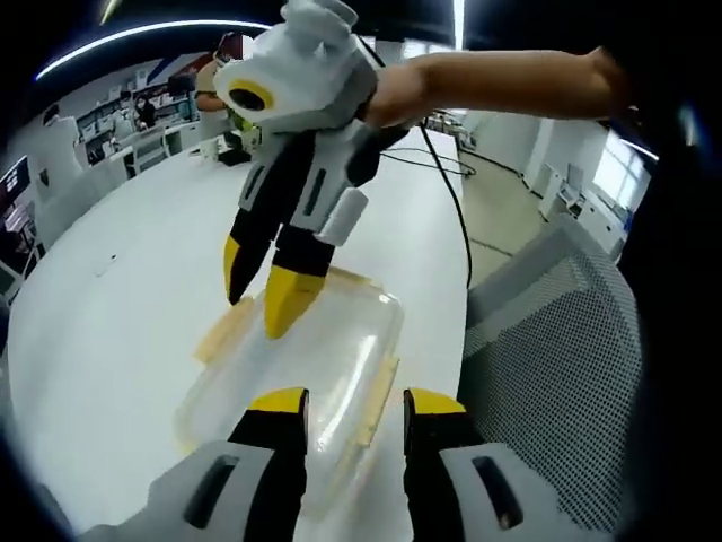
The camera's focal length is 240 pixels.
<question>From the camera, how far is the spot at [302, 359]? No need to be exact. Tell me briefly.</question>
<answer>213 mm.</answer>
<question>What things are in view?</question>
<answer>Grippers with yellow tips, a clear plastic item with tape on it, a white table, a person's arm, a mesh chair, a black cable and an office with people in the background.</answer>
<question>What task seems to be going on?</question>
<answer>Two hand-held grippers seem to be handling a clear plastic container or lid on a white table.</answer>
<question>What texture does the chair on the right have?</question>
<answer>A grey mesh with small holes</answer>
